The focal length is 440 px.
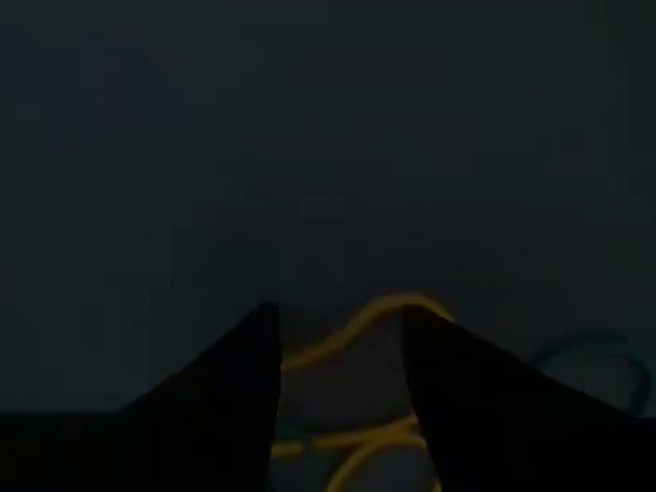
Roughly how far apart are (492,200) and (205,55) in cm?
8.2

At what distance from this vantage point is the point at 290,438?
12.5 cm

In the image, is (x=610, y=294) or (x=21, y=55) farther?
(x=610, y=294)

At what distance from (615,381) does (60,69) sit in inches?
6.76

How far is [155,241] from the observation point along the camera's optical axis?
0.113 metres

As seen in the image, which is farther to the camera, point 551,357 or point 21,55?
point 551,357

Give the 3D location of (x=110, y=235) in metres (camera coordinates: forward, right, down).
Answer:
(0.112, -0.057, -0.003)

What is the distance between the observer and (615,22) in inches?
4.46

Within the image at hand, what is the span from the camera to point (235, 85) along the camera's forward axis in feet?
0.355

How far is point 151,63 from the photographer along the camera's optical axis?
0.106 m

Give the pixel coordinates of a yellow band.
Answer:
[356, 324]

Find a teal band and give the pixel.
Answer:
(602, 369)

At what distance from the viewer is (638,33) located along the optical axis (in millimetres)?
114

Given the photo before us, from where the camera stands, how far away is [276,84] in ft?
0.358

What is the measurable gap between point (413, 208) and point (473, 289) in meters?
0.028

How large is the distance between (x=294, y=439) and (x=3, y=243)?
3.73 inches

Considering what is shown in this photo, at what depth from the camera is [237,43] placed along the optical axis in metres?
0.107

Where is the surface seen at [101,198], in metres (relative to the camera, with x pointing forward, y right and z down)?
(0.110, -0.058, -0.012)
